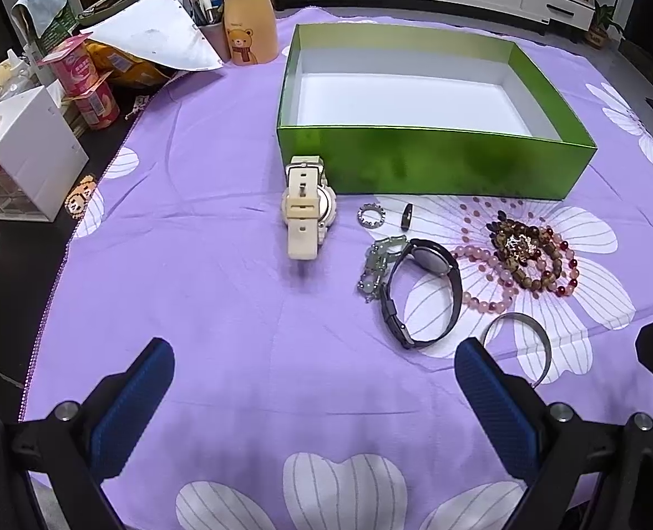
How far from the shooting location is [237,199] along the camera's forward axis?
0.283 metres

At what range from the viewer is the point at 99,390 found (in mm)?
72

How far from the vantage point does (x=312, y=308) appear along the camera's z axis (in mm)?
236

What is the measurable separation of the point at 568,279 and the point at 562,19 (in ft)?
7.465

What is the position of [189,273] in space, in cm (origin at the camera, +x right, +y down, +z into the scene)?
(-10.6, 0.7, 25.0)

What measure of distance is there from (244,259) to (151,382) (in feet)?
0.561

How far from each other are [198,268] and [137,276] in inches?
2.16

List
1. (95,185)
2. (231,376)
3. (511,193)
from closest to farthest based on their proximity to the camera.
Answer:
(231,376) < (511,193) < (95,185)

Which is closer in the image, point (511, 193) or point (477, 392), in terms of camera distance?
point (477, 392)

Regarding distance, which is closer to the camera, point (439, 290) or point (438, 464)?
point (438, 464)

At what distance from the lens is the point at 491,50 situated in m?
0.325

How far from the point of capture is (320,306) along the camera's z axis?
0.779 ft

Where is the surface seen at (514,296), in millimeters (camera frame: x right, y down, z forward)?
(147, 27, 237)

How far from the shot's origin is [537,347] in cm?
21.5

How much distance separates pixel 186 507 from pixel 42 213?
1.038 ft

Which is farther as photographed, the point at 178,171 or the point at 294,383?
the point at 178,171

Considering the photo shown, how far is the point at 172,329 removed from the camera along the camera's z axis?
0.228m

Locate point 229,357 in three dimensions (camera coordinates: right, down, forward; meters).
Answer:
(-0.065, 0.063, 0.220)

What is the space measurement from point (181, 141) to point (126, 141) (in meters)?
0.081

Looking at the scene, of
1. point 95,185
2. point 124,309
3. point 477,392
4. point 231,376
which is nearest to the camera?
point 477,392

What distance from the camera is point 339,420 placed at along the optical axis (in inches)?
7.87

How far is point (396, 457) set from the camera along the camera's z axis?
0.614 ft

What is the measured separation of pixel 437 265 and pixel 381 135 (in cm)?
10.1
